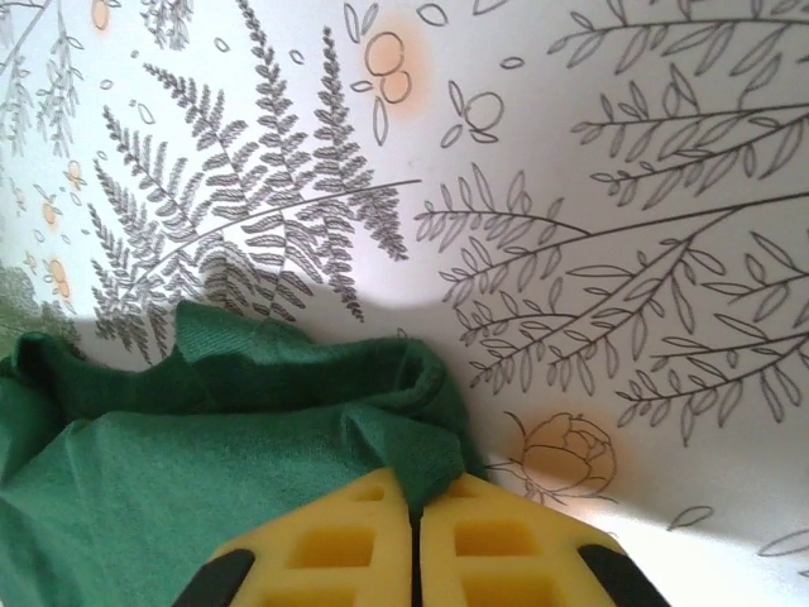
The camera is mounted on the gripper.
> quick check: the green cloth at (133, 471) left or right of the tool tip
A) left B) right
A
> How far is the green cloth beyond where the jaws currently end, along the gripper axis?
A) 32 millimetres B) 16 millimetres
A
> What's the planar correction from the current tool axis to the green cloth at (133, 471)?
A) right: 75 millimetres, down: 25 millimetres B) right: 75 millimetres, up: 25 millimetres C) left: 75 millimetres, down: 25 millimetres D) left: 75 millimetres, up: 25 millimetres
C
